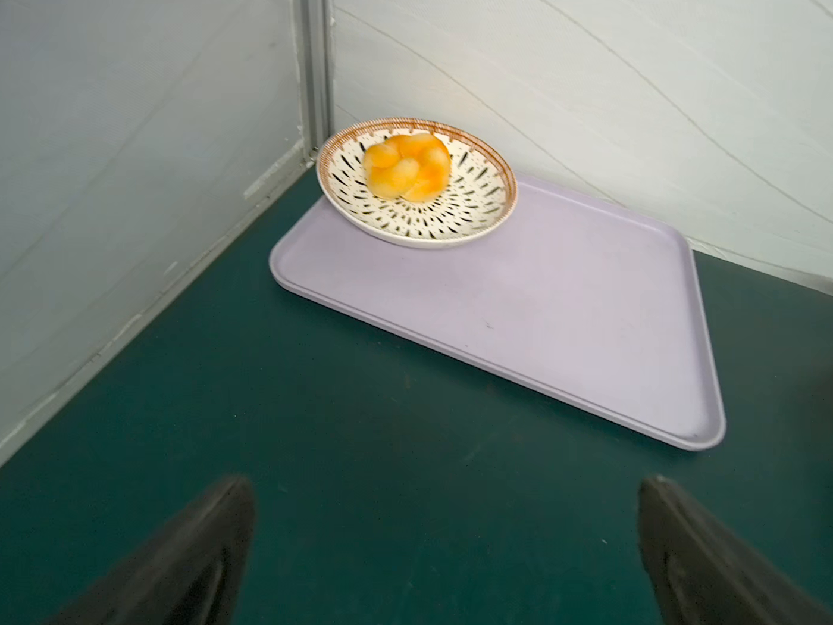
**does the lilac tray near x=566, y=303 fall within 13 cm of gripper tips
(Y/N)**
N

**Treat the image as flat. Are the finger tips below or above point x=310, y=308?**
below

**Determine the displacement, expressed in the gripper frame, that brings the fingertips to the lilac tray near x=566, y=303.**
right 11.3 cm, down 10.0 cm and forward 25.1 cm

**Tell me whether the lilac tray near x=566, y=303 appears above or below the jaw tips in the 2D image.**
above

